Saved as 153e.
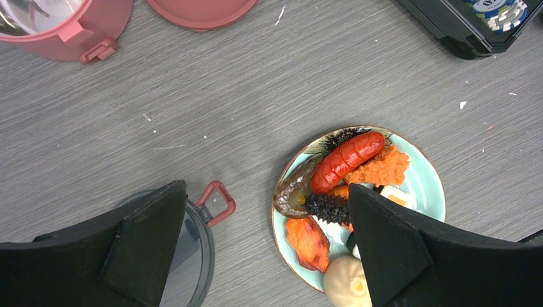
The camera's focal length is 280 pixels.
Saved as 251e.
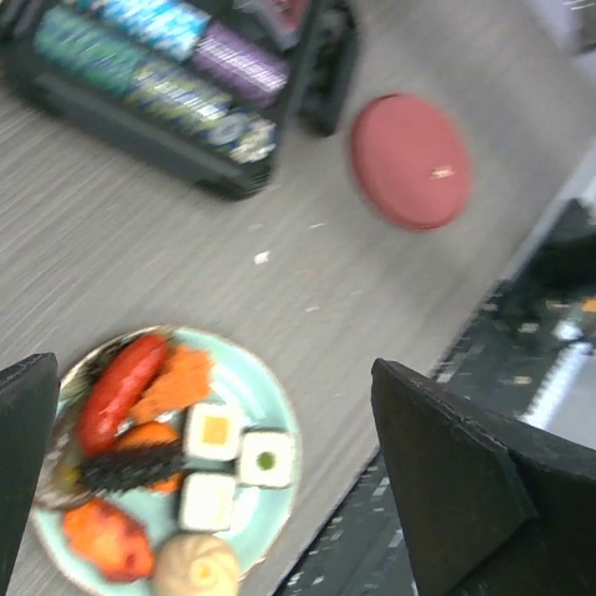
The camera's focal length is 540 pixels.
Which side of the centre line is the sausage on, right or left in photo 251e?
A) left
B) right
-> A
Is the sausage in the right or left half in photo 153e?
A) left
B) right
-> B
